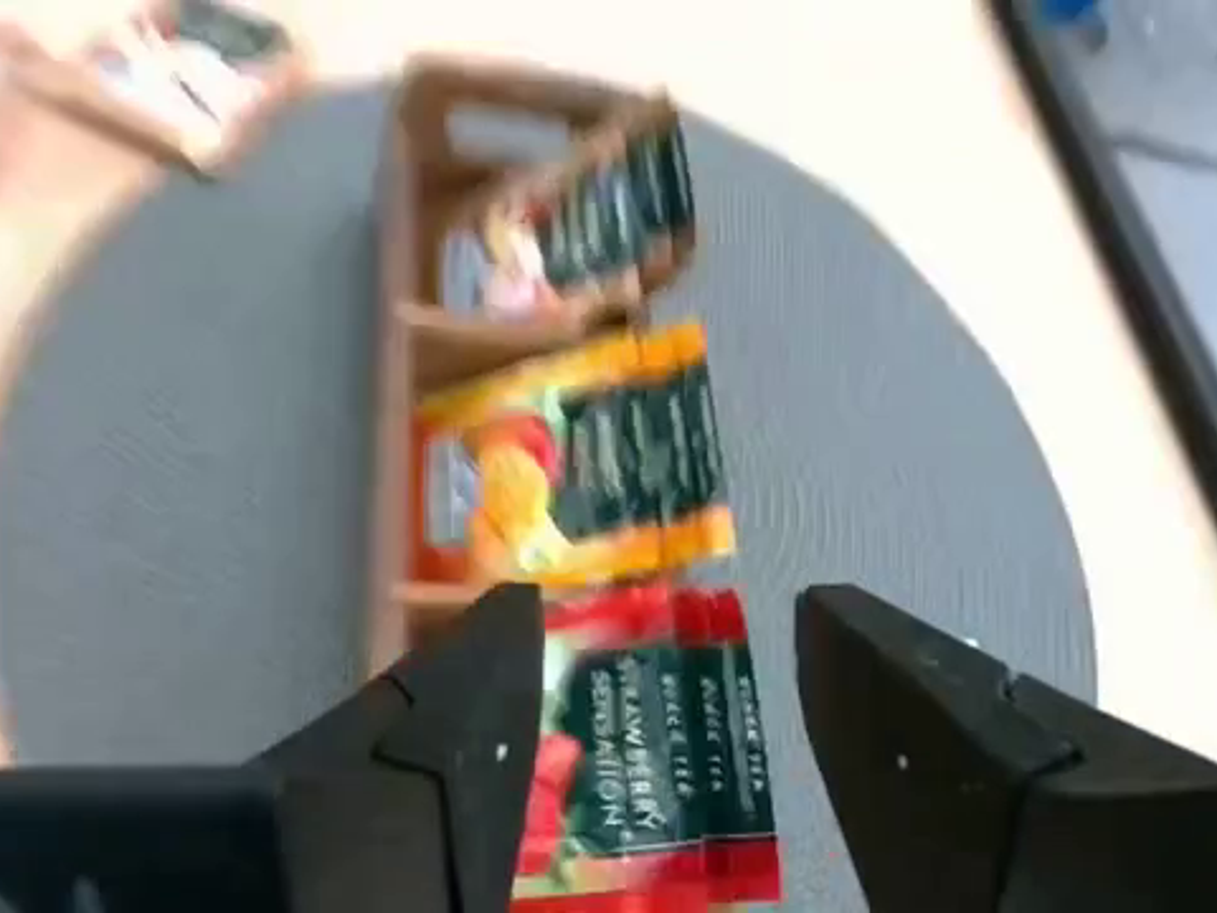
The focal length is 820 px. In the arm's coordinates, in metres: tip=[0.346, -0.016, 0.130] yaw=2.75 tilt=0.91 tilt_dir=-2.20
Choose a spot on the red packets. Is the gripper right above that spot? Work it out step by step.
Red packets: pixel (647, 759)
Spot straight below the gripper: (483, 763)
Error right in the image ≈ 0.024 m
Error up in the image ≈ -0.008 m
Image right, in the arm's axes = (cos(yaw), sin(yaw)) = (cos(2.75), sin(2.75)) = (-0.924, 0.382)
Image up, in the arm's axes = (-sin(yaw), cos(yaw)) = (-0.382, -0.924)
Move = error right * image right + error up * image up = 0.024 * (-0.924, 0.382) + (-0.008) * (-0.382, -0.924) = (-0.019, 0.017) m
Target = tip + move = (0.346, -0.016) + (-0.019, 0.017) = (0.327, 0.001) m
Distance to move = sqrt((-0.019)^2 + 0.017^2) = 0.025 m
Lined up (within 0.02 m)? 0.025 >= 0.02, so no
